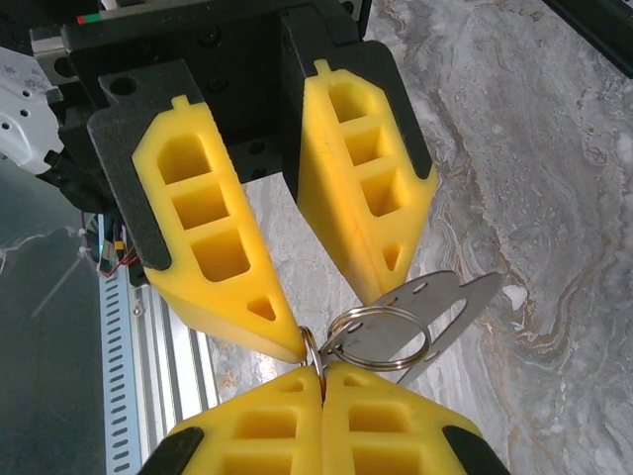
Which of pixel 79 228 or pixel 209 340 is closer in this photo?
pixel 209 340

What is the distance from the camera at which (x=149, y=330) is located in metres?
0.428

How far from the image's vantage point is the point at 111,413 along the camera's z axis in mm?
400

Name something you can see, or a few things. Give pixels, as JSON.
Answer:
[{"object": "plate", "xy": [450, 298]}, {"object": "keyring", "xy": [381, 310]}]

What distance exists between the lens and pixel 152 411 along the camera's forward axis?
0.388m

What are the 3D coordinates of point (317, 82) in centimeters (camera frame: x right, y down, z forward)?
(0.0, -3.9, 9.8)

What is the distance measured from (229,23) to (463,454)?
10.7 centimetres

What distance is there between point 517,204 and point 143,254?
1.207ft

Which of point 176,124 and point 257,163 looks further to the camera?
point 257,163

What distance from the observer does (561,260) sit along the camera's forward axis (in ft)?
1.102

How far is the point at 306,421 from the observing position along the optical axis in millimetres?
66

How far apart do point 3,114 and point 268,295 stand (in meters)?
0.369

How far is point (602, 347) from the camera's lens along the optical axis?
0.990ft

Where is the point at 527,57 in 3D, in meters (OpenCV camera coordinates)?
(0.236, -0.203, 0.431)

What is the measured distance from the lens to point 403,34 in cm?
50.1

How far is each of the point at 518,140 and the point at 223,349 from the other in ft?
1.219

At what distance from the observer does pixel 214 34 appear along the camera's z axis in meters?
0.100

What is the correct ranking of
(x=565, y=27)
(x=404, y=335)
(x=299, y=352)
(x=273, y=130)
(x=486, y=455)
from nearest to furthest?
1. (x=486, y=455)
2. (x=299, y=352)
3. (x=404, y=335)
4. (x=273, y=130)
5. (x=565, y=27)
